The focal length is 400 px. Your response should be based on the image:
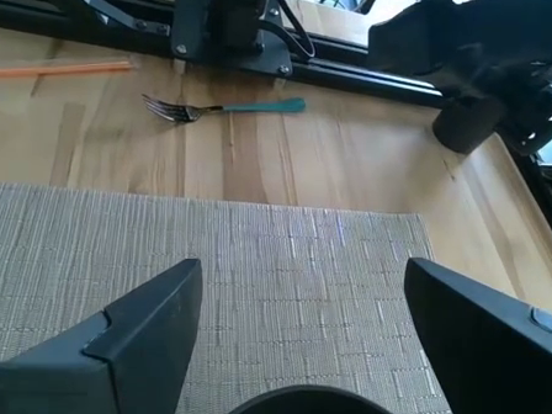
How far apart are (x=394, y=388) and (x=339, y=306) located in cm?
6.9

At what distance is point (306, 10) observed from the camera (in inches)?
21.27

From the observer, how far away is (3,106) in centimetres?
32.2

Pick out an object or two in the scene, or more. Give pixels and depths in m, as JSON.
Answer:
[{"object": "fork", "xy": [222, 106], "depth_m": 0.399}, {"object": "orange stick", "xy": [0, 70], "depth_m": 0.341}]

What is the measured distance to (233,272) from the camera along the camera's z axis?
0.990 feet

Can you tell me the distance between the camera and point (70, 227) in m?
0.283

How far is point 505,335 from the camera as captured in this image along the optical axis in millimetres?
69

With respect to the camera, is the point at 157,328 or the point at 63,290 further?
the point at 63,290

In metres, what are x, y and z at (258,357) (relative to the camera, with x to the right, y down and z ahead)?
(-0.012, 0.102, 0.272)

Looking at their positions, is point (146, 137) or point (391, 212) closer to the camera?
point (146, 137)

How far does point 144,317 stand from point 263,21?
38.7cm

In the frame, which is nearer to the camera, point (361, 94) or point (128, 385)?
point (128, 385)

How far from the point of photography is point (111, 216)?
0.976ft

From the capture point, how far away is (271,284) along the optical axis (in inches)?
12.05

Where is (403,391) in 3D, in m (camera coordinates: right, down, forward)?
(0.092, 0.133, 0.289)

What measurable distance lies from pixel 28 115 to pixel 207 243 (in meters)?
0.184

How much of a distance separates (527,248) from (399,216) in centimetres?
15.1

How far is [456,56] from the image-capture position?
0.929ft
